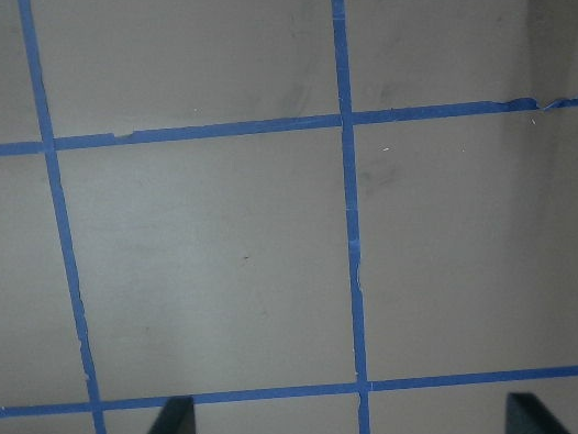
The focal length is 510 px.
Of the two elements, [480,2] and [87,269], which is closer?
[480,2]

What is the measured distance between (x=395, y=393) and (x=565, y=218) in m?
0.216

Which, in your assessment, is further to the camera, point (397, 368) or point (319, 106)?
point (397, 368)

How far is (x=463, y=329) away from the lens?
1.458 feet

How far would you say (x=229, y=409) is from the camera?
473 millimetres

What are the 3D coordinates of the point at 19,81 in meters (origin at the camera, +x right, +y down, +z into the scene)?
(-0.216, -0.108, 0.417)

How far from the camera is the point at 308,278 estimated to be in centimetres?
44.2

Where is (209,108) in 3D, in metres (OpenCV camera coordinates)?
(-0.064, -0.088, 0.415)

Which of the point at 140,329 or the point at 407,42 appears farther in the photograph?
the point at 140,329

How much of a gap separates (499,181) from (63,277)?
1.255 feet

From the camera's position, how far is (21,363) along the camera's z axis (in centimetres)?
47.3

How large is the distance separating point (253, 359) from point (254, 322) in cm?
3.6

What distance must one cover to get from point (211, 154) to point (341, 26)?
5.72 inches

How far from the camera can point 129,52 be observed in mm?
409

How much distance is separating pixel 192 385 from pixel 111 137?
0.231 metres

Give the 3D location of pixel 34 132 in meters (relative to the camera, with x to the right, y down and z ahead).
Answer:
(-0.208, -0.069, 0.426)

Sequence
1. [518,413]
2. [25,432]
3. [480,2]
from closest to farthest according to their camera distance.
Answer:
[518,413], [480,2], [25,432]

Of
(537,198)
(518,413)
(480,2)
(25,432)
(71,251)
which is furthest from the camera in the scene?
(25,432)

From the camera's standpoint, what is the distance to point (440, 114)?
40.6cm

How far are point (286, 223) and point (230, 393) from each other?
6.67 inches

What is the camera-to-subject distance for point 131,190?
43.3 centimetres

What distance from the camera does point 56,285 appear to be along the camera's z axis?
17.90 inches

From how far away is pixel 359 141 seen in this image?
1.359 feet
